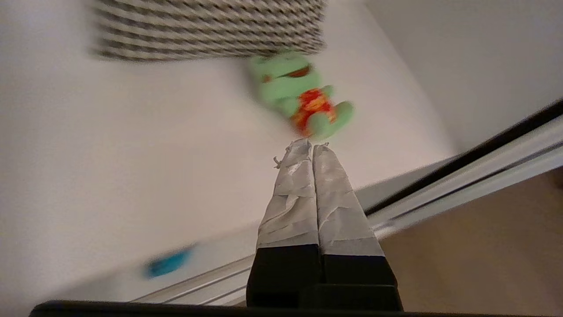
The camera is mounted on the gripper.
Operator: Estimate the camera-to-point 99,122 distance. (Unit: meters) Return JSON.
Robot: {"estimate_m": 0.416}
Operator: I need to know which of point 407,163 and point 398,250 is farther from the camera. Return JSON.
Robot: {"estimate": "point 398,250"}
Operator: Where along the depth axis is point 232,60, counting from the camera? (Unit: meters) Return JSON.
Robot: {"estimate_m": 0.557}
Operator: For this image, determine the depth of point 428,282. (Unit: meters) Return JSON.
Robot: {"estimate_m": 1.024}
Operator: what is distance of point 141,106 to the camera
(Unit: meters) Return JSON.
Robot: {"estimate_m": 0.449}
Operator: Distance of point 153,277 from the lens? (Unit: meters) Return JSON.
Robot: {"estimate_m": 0.720}
